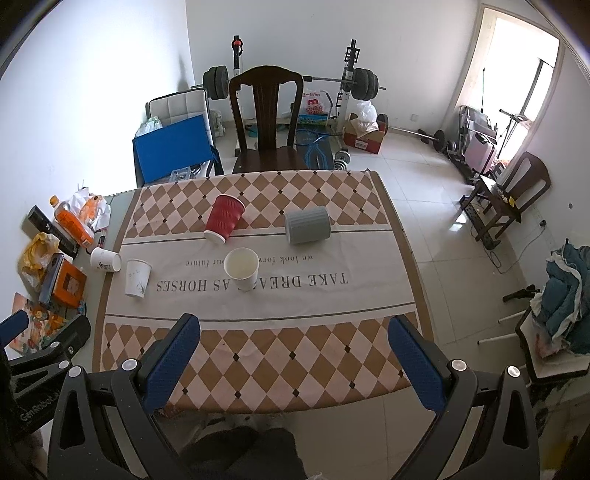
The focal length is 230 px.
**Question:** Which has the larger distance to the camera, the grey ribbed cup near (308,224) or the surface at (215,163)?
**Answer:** The surface at (215,163) is further.

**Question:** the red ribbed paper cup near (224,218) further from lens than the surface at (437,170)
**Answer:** No

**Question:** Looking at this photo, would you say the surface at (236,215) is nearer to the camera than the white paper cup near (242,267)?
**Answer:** No

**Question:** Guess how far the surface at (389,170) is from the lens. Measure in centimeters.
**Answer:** About 194.7 centimeters from the camera.

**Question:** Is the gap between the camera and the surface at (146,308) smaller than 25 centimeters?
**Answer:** No

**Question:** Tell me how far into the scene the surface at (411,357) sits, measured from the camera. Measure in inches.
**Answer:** It's about 3.3 inches away.

